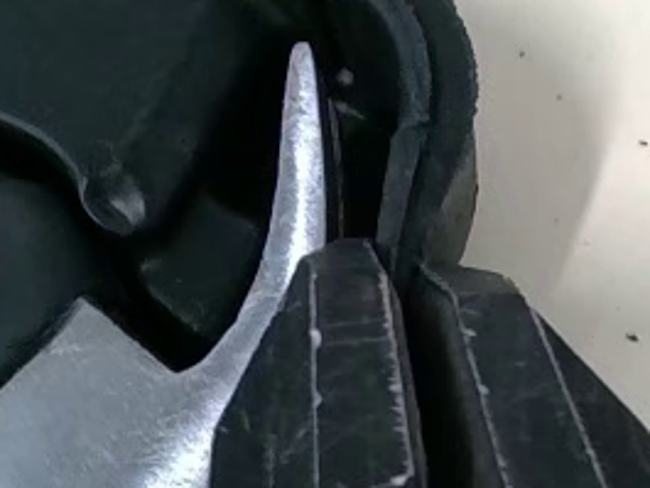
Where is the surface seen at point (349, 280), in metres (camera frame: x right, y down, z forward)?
(0.003, 0.004, 0.106)

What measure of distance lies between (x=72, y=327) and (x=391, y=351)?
0.050 meters

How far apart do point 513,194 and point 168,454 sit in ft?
0.178

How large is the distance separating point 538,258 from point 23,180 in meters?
0.069

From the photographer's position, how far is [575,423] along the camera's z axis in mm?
77

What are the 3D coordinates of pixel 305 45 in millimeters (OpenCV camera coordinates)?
(-3, -28, 136)

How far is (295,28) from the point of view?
0.464 feet

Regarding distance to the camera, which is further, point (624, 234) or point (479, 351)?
point (624, 234)

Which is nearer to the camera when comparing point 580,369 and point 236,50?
point 580,369

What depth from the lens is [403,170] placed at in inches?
4.84

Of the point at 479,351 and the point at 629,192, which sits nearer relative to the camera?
the point at 479,351

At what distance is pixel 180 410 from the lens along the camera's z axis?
10.9 centimetres

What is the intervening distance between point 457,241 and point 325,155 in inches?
0.80

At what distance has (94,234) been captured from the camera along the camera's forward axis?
130 millimetres

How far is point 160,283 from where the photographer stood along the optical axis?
12.9 centimetres

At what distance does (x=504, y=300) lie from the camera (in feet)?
0.349

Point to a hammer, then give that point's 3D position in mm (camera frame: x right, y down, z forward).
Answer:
(131, 408), at (-22, 19, 112)

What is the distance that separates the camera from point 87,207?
0.129 m
